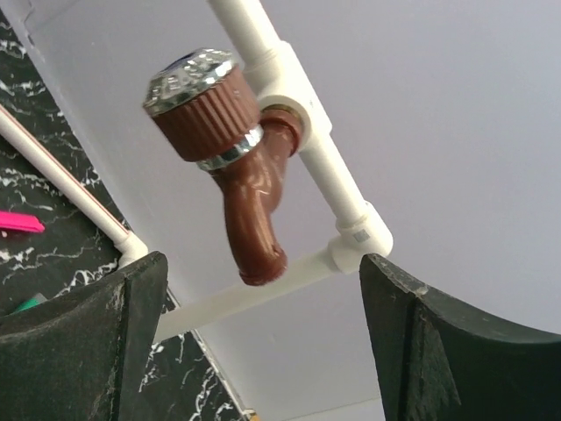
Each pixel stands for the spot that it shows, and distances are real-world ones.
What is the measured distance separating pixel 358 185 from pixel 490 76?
224mm

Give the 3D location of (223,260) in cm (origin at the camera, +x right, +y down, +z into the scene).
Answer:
(-9.6, 8.5, 64.3)

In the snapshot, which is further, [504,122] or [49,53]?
[49,53]

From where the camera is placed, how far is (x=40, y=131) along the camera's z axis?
0.540 m

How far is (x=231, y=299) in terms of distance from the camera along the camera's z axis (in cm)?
34.7

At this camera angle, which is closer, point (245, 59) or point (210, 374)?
point (245, 59)

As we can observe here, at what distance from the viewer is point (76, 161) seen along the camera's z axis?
0.578 m

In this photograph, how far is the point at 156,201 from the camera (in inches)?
24.78

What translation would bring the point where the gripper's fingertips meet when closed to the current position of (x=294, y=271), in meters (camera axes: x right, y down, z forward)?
(0.020, 0.033, 0.178)

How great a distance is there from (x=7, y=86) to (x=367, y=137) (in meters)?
0.505

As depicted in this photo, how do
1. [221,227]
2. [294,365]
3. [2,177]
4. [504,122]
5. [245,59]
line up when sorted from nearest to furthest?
[245,59] < [2,177] < [504,122] < [221,227] < [294,365]

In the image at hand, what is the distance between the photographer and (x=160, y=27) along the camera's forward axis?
1.820 feet

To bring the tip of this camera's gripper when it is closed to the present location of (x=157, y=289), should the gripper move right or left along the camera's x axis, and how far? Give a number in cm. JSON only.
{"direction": "left", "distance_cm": 3.7}

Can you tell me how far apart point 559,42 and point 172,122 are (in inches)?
21.32

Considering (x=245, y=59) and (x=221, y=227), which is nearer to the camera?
(x=245, y=59)

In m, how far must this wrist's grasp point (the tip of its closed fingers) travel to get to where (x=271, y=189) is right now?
0.029

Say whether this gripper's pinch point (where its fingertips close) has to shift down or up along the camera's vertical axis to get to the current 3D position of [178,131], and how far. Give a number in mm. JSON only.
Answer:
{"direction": "up", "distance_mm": 47}

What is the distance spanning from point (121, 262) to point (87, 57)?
32.0 centimetres

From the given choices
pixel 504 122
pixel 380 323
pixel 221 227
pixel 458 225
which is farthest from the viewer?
pixel 221 227

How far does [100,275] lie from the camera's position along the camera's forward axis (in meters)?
0.531

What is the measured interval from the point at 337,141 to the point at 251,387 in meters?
0.483

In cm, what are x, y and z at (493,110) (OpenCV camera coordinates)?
(28.5, -13.4, 50.4)

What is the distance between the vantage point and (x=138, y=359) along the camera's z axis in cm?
11.9

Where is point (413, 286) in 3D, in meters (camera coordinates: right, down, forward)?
(0.036, 0.021, 0.103)

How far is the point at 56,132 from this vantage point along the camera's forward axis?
0.566m

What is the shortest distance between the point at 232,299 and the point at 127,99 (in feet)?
1.319

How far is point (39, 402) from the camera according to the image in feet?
0.229
